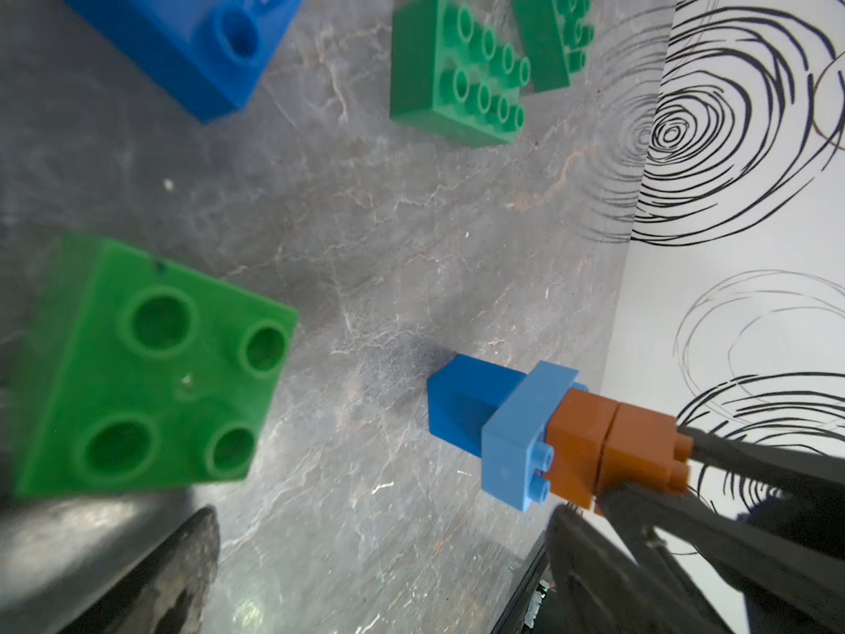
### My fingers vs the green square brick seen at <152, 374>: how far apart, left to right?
0.032 meters left

